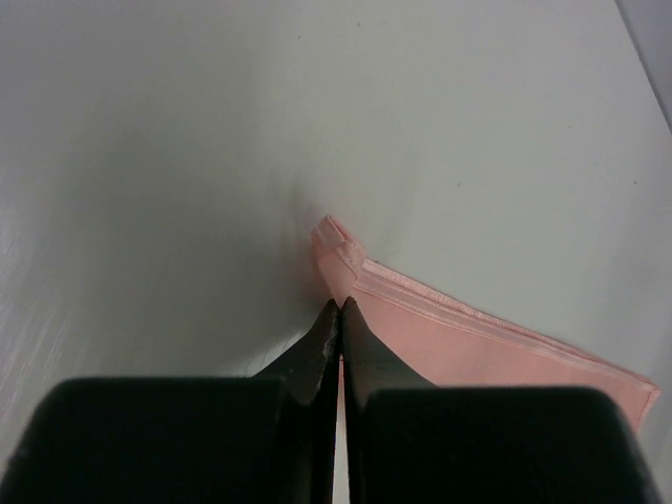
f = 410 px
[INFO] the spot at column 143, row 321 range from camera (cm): 11.5
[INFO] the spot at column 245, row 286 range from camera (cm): 13.2
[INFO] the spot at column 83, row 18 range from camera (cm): 9.6
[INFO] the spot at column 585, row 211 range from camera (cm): 27.0
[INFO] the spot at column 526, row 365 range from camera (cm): 25.3
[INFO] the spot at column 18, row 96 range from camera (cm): 9.1
